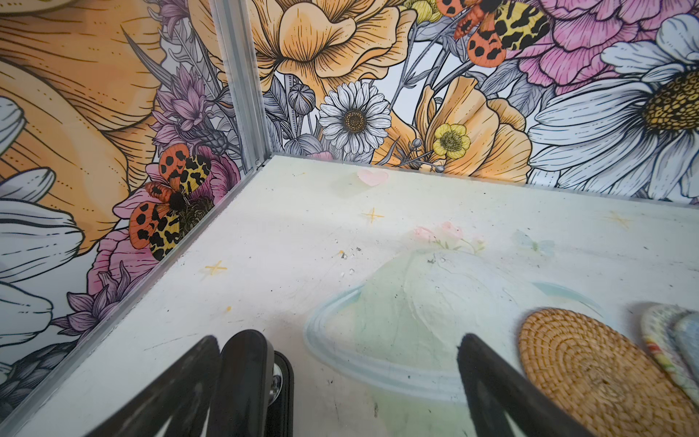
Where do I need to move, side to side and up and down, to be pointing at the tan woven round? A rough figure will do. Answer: right by 8 in, then down by 4 in
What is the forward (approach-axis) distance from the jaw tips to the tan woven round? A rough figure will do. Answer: around 2 in
